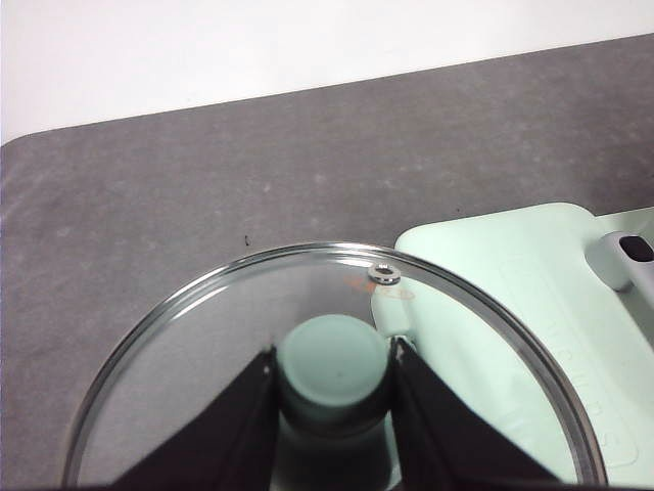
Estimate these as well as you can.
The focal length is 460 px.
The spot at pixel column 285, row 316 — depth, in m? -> 0.173 m
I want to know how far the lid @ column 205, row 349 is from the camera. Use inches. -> 6.5 in
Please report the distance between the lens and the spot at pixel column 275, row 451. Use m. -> 0.107 m
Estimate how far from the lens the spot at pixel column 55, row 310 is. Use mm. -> 460 mm
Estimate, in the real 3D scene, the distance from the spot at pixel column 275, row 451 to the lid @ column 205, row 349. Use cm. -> 6.7 cm
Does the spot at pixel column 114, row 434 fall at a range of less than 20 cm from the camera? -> yes
